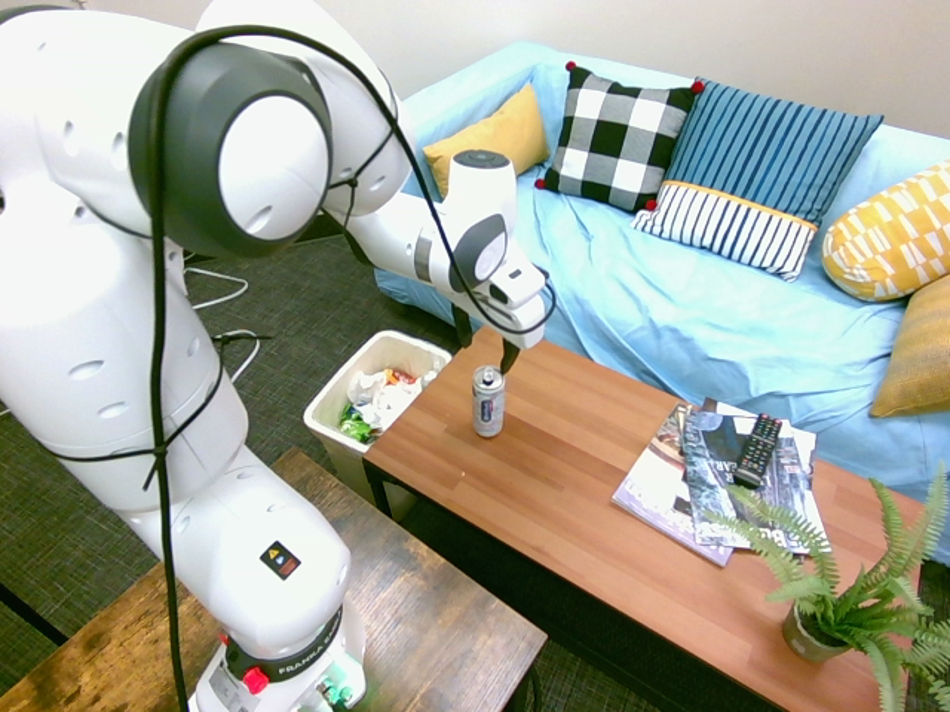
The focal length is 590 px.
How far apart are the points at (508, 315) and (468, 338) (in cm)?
15.8
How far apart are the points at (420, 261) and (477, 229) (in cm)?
7.5
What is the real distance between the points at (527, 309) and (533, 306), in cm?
1.1
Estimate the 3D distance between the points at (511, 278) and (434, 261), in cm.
14.3
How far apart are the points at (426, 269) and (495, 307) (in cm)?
17.7
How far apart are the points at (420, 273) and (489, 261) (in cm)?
8.2
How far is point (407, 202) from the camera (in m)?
0.697
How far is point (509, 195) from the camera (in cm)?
71.6
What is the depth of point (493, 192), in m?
0.690
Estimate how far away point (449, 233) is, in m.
0.658
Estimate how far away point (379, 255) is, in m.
0.705
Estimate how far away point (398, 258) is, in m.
0.692
